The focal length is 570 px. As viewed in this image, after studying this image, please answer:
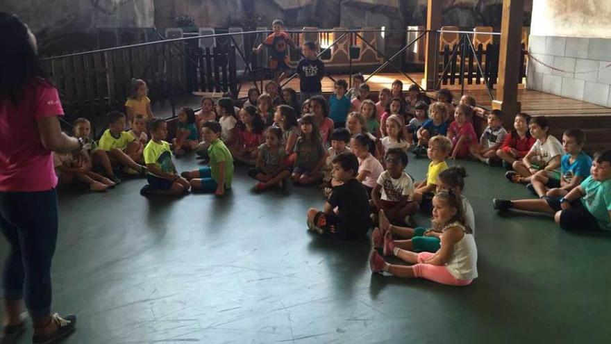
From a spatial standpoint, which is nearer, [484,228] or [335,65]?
[484,228]

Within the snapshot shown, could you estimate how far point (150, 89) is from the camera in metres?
9.04

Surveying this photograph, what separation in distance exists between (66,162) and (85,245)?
169 cm

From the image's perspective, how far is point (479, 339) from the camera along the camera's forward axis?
111 inches

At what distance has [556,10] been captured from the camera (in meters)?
8.81

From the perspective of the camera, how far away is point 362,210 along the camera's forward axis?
4.08m

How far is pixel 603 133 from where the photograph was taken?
693 centimetres

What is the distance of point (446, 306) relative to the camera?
3.16 metres

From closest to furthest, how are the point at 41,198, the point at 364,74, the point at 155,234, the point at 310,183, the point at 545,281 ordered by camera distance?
the point at 41,198, the point at 545,281, the point at 155,234, the point at 310,183, the point at 364,74

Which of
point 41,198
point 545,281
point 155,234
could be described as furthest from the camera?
point 155,234

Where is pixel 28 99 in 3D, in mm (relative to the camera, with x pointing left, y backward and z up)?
(1180, -2432, 310)

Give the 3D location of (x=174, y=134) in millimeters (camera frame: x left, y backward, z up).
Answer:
(1804, -7883, 517)

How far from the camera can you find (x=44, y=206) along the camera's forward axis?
2574mm

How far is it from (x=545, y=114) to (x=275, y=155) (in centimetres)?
366

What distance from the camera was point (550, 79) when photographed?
8.98 m

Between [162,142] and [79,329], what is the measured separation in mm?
2678

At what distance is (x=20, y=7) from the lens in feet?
27.6

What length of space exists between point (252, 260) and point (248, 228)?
0.64m

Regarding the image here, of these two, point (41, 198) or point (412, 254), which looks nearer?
point (41, 198)

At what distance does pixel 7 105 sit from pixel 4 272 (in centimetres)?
86

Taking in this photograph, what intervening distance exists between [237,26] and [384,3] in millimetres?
3949

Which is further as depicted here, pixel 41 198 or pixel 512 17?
pixel 512 17

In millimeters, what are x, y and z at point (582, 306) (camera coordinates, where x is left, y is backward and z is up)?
(-1522, -3146, -741)
